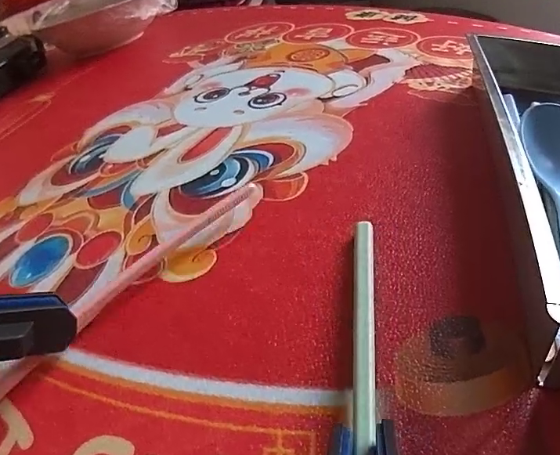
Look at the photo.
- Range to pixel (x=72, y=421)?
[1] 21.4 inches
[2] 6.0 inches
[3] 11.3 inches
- [2]
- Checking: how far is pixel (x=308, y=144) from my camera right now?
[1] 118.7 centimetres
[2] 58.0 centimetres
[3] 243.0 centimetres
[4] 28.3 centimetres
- [4]
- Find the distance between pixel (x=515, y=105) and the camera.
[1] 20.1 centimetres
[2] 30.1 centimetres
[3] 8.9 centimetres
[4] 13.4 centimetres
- [2]
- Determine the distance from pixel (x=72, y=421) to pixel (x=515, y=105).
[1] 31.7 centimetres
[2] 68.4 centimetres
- [1]
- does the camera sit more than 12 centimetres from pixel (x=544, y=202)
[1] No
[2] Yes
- [2]
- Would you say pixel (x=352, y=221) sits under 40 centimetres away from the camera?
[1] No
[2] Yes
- [2]
